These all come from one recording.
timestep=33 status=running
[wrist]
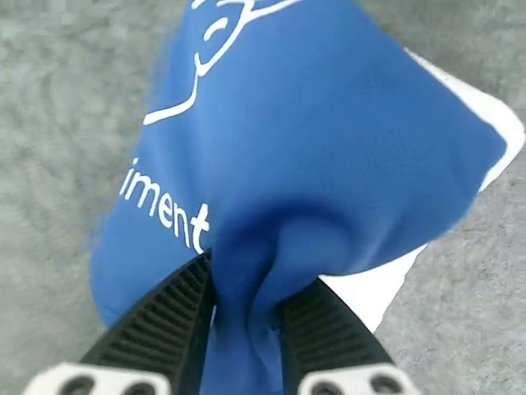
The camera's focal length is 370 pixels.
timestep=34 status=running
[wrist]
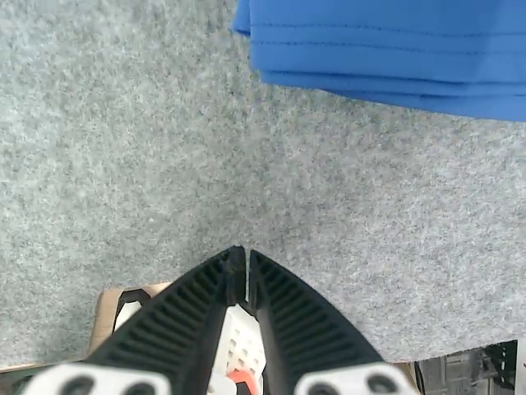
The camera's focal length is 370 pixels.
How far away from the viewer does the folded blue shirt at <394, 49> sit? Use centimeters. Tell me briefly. Approximately 14.5 cm.
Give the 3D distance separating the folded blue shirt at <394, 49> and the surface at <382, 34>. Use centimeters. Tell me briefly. Approximately 0.8 cm.
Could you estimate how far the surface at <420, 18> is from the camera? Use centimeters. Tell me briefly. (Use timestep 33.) Estimated at 20.6 cm.
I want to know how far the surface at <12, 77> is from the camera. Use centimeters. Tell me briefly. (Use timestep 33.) About 19.0 cm.
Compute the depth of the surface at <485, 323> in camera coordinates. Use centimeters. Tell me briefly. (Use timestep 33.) Estimated at 26.5 cm.
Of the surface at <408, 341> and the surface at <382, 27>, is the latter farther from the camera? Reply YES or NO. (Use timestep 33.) NO
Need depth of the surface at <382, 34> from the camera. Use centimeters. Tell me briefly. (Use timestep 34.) The surface at <382, 34> sits about 14.3 cm away.
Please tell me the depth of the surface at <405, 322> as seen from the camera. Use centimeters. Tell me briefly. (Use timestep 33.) I'd estimate 25.7 cm.
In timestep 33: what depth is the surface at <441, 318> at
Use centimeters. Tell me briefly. Estimated at 25.9 cm.
